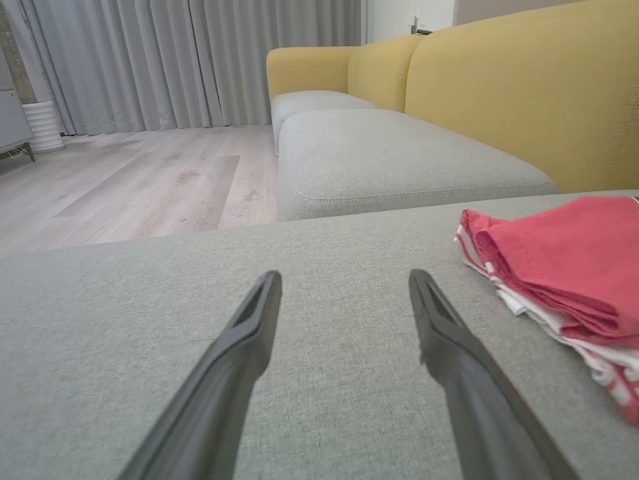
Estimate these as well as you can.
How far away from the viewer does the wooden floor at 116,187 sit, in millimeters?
Estimated at 1771 millimeters.

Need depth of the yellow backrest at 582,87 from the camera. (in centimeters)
The camera is 61.1 centimeters from the yellow backrest at 582,87.

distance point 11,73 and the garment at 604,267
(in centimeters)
About 355.3 centimeters, straight-line.

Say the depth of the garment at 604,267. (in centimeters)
18.7 centimeters, roughly.

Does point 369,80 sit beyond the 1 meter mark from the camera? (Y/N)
Y

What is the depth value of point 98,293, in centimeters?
About 27.0 centimeters from the camera.

